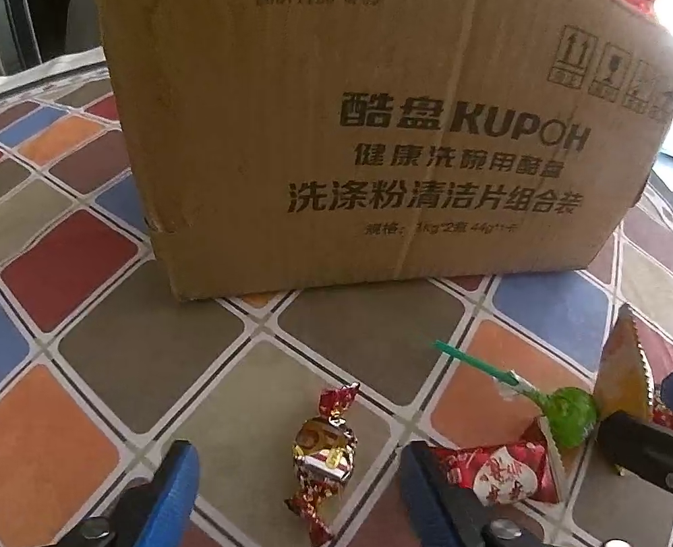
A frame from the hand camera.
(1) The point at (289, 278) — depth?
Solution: 17.5 cm
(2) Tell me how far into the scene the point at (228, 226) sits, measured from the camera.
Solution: 14.6 cm
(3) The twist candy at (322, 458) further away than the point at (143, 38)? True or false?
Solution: true
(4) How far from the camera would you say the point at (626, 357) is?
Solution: 12.7 cm
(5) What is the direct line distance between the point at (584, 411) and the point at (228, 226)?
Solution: 15.3 cm
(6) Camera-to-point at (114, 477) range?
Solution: 12.3 cm
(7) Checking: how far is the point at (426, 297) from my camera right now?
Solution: 19.4 cm
